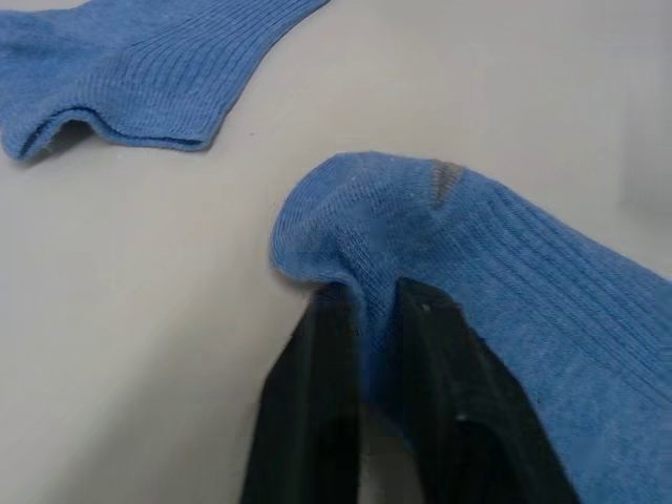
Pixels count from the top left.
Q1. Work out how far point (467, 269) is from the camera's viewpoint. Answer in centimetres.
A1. 10.2 centimetres

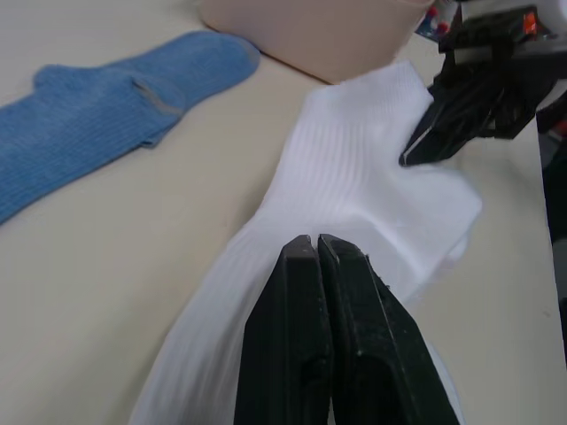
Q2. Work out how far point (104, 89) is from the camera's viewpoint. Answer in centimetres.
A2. 24.9 centimetres

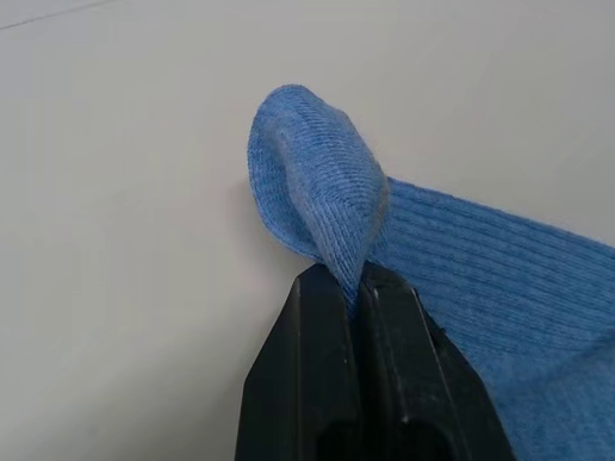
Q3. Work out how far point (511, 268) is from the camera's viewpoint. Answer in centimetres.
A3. 10.7 centimetres

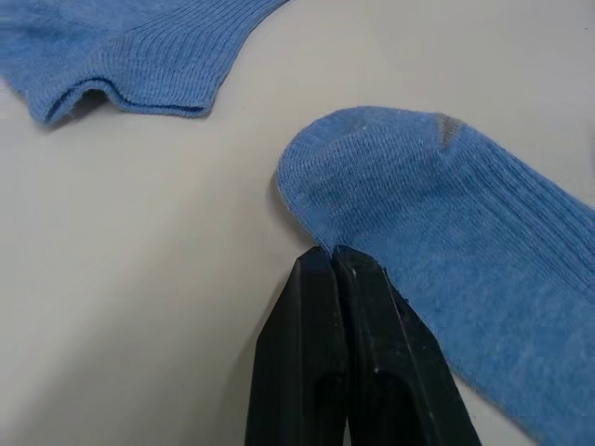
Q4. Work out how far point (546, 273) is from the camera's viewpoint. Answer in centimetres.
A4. 9.8 centimetres

